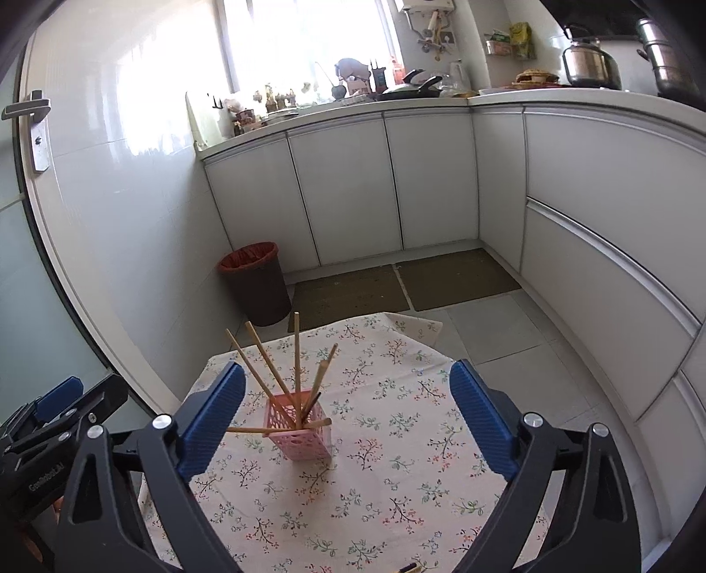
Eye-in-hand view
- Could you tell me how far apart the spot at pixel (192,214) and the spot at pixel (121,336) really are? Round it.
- approx. 26 inches
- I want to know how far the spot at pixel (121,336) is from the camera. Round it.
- approx. 15 inches
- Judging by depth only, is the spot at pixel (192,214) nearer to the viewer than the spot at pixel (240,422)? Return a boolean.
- false
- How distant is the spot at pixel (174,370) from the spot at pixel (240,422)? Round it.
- approx. 15 inches
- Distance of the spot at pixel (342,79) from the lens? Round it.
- approx. 43 inches
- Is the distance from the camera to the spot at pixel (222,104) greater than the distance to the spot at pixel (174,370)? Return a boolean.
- true
